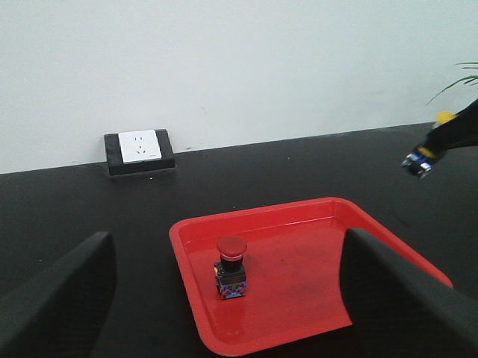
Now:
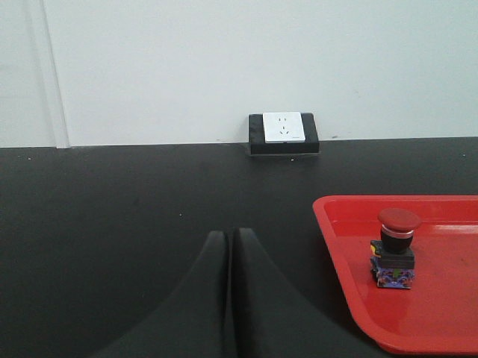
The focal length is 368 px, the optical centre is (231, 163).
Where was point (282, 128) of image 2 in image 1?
[139, 148]
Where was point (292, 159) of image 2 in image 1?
[151, 177]
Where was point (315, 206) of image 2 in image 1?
[171, 233]
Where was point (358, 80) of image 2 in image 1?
[204, 98]
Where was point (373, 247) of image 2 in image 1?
[216, 269]
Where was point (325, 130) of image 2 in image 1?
[180, 143]
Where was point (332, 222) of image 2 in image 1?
[187, 243]
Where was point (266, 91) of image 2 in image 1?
[119, 111]
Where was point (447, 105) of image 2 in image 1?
[275, 115]
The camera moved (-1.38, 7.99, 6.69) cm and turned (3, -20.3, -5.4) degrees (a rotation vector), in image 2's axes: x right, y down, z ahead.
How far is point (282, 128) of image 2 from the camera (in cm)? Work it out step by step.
Match in image 1: (139, 148)
Lens distortion: small
Without the rotation = (139, 148) rotated by (-3, 20.3, 5.4) degrees = (272, 165)
Shift in y = 165 - 128 = 37 px
Pixels from centre = 165 - 163 = 2 px
Depth = (focal length × move down - pixels from centre × move ahead) / shift = (368 × 7.99 - 2 × 6.69) / 37 = (2940.32 - 13.38) / 37 = 2926.94 / 37 = 79.1 cm
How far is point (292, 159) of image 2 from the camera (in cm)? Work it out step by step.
Match in image 1: (151, 177)
Lens distortion: small
Without the rotation = (151, 177) rotated by (-3, 20.3, 5.4) degrees = (281, 195)
Shift in y = 195 - 159 = 36 px
Pixels from centre = 195 - 163 = 32 px
Depth = (focal length × move down - pixels from centre × move ahead) / shift = (368 × 7.99 - 32 × 6.69) / 36 = (2940.32 - 214.08) / 36 = 2726.24 / 36 = 75.7 cm
